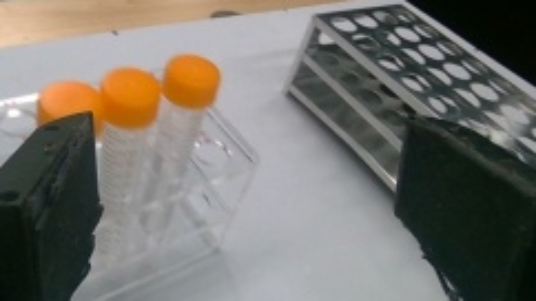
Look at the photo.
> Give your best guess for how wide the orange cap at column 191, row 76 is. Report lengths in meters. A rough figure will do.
0.02m
